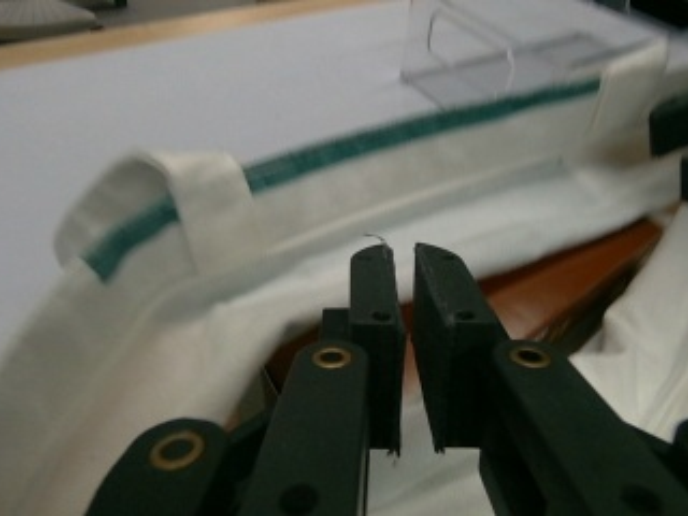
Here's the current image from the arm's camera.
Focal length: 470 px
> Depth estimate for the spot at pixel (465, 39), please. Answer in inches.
Estimated at 18.6 inches.
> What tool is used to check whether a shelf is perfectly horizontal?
A spirit level
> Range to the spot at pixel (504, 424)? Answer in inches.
2.8 inches or so.
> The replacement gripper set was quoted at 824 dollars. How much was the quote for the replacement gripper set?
The quote was 824 dollars.
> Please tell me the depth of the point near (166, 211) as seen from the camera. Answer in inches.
5.3 inches or so.
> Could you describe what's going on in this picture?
A black two-fingered gripper is positioned over an open, pale fabric bag with a green stripe along its edge. Something brown and smooth is partly visible inside the bag. Behind it is a white surface with a clear, transparent item near the top.
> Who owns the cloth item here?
Can't tell from the photo
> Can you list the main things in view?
Black gripper, pale cloth bag, brown object, clear stand-like item, white tabletop
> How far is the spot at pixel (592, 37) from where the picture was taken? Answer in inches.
I'd say 19.6 inches.
